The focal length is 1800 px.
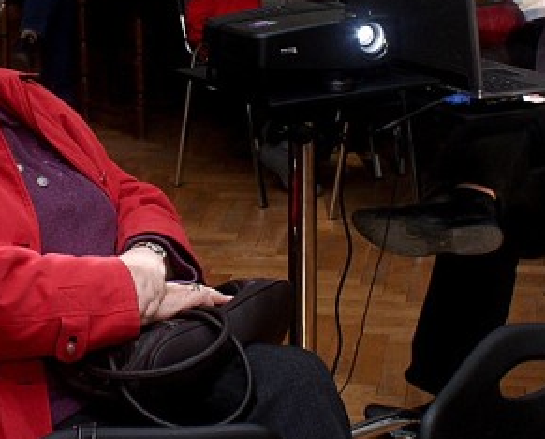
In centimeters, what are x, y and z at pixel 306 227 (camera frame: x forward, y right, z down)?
(351, 7, 2)

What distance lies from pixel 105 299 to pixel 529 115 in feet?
3.84

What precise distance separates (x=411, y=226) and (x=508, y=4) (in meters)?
2.12

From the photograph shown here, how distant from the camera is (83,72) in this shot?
21.8ft

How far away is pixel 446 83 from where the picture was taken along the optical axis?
3.53 meters

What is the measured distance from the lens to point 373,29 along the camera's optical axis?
3322mm

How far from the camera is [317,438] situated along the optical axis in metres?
2.58

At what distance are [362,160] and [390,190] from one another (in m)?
0.32

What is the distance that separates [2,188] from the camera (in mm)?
2671

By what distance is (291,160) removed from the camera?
3483 mm

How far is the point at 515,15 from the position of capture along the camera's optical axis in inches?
209

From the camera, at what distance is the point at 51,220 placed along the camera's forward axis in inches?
108

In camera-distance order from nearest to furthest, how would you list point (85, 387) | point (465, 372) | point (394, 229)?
point (465, 372), point (85, 387), point (394, 229)

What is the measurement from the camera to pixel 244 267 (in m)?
4.97

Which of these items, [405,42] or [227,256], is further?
[227,256]

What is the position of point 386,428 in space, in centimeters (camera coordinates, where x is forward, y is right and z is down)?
(355, 22, 41)

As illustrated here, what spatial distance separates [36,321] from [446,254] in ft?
4.23

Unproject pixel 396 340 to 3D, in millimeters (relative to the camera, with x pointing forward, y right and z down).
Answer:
(4379, 300, 293)

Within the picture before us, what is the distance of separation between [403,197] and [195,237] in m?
0.82

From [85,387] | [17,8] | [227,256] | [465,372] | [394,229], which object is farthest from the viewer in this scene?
[17,8]

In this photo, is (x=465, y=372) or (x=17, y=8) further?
(x=17, y=8)

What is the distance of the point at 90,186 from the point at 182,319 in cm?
32

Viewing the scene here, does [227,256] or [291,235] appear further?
[227,256]
